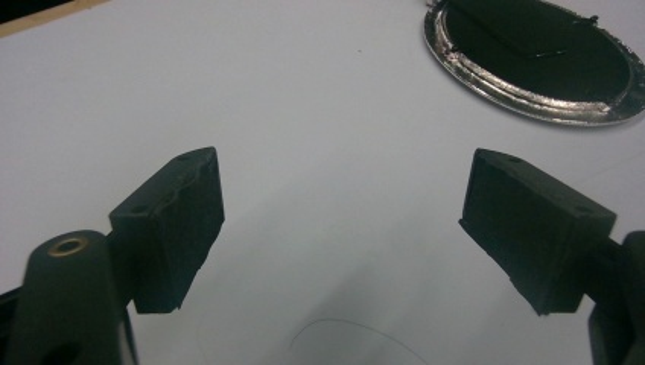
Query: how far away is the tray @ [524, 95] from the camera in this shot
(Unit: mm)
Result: 213 millimeters.
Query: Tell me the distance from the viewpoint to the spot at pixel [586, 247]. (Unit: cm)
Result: 6.8 centimeters.
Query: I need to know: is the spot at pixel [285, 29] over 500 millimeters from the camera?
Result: No.
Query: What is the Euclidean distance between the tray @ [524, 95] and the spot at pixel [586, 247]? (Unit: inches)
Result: 7.0 inches.
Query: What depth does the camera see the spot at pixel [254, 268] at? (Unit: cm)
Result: 14.5 centimeters.
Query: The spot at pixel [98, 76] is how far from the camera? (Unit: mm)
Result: 256 millimeters.
